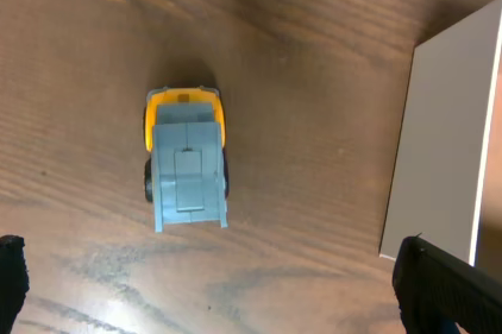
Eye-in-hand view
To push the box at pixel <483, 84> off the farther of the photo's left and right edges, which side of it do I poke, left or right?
right
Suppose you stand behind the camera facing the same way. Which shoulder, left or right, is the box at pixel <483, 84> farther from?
left
